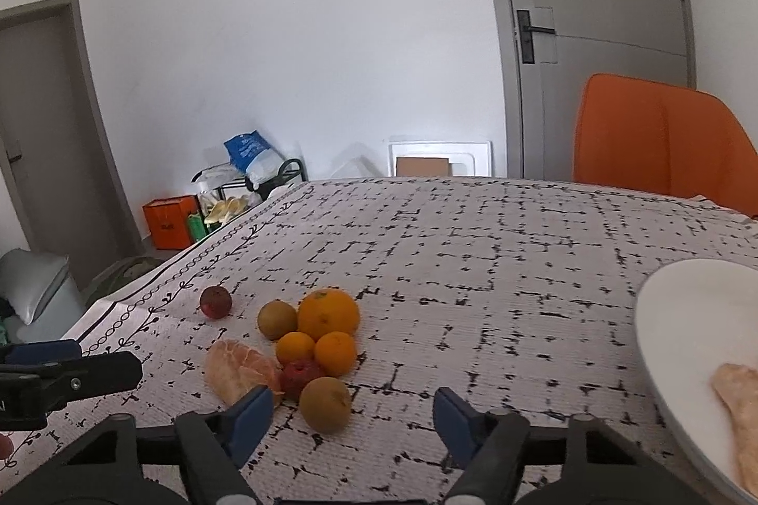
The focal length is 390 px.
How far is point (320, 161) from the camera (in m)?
1.883
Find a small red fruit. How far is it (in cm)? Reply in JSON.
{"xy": [300, 374], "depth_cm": 20.4}
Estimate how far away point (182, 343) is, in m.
0.270
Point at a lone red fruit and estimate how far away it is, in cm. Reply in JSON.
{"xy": [216, 301], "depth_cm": 28.3}
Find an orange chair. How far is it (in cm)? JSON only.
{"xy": [654, 139], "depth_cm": 52.7}
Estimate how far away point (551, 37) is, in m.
1.132
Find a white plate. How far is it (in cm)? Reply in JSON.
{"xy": [680, 342], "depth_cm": 16.9}
